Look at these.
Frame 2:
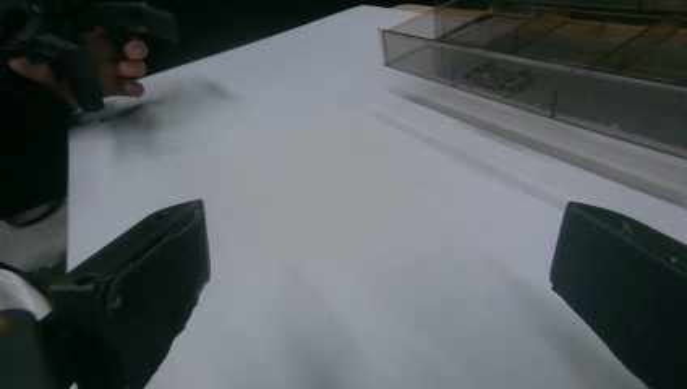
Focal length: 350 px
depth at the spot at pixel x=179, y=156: 30.9 cm
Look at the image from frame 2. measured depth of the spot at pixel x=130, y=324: 6.0 cm
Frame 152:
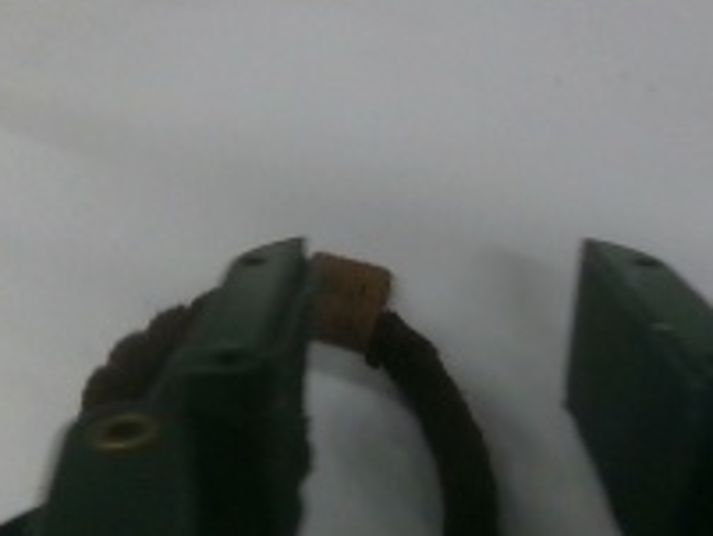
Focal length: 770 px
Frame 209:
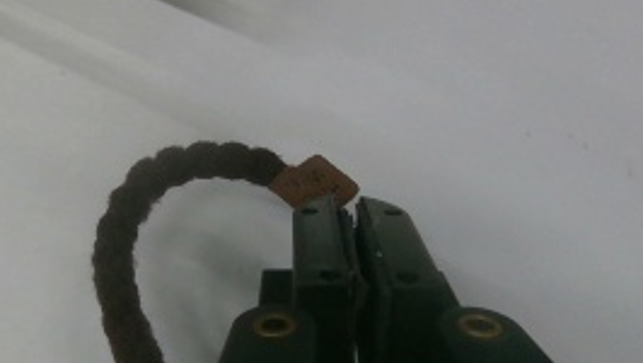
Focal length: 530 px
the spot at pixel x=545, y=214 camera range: 15.6 cm
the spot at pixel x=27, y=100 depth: 15.9 cm
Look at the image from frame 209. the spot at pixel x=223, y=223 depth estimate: 14.5 cm
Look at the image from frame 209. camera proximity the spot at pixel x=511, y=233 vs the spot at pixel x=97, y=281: the spot at pixel x=97, y=281
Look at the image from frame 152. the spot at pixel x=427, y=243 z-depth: 13.5 cm
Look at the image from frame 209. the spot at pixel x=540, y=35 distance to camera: 19.2 cm
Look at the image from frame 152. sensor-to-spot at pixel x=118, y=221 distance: 13.8 cm
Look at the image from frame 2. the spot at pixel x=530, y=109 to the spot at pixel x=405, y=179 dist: 8.2 cm
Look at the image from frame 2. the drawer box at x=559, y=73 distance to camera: 17.7 cm
